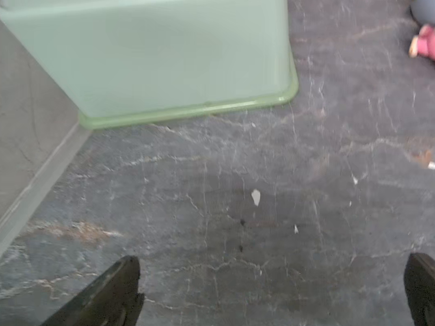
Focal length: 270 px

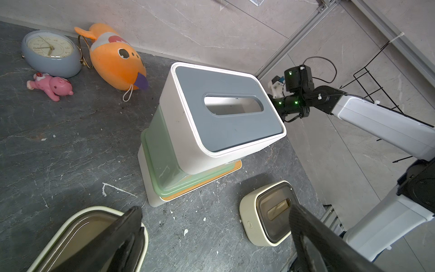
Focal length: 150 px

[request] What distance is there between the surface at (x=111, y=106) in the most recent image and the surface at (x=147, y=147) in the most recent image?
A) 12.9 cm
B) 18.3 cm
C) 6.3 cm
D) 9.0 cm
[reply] B)
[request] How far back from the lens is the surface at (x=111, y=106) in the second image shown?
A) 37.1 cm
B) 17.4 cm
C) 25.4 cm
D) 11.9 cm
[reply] A)
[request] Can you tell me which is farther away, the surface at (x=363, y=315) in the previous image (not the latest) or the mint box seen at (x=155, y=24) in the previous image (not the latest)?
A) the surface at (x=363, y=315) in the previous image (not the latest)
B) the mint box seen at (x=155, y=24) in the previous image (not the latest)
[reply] B)
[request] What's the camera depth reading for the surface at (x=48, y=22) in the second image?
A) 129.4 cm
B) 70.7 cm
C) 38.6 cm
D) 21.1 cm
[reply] C)
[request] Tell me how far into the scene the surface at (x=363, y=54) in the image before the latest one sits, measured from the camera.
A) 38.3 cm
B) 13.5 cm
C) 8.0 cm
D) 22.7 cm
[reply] D)
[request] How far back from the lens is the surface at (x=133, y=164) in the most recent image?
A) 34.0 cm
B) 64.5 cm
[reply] A)
